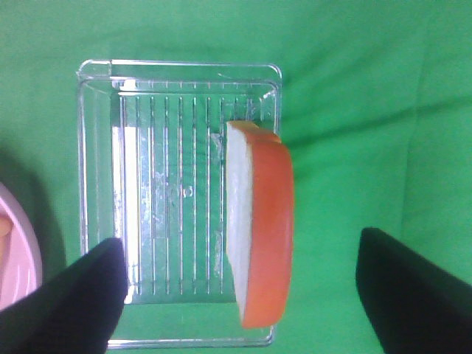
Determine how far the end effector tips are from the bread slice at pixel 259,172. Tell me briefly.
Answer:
Approximately 0.051 m.
